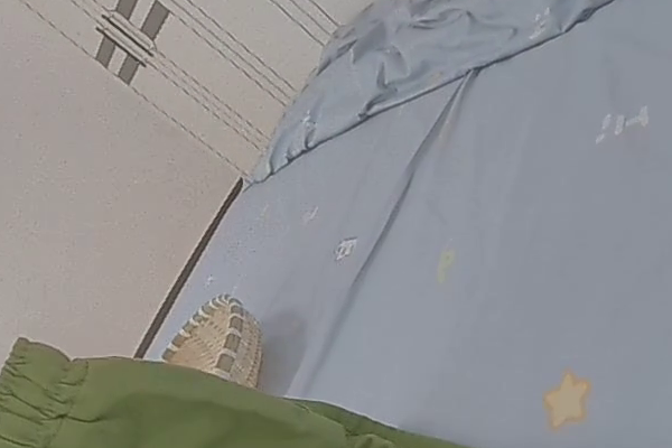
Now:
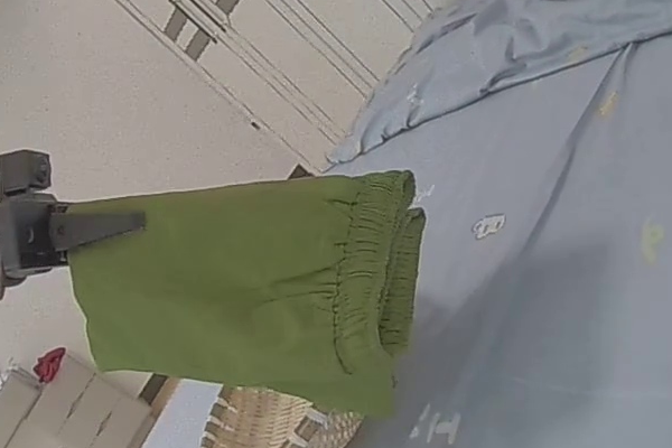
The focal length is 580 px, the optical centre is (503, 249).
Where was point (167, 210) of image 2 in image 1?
moved
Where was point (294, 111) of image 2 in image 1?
[226, 127]
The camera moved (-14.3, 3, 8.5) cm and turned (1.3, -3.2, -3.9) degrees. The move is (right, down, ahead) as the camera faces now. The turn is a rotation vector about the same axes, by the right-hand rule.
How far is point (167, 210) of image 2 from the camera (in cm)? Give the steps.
Match in image 1: it moved, so can't triangulate
Depth by eye ≈ 38.4 cm
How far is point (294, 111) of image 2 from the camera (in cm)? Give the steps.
Match in image 1: (226, 127)
Lens distortion: too large to triangulate
Depth by eye ≈ 224.6 cm
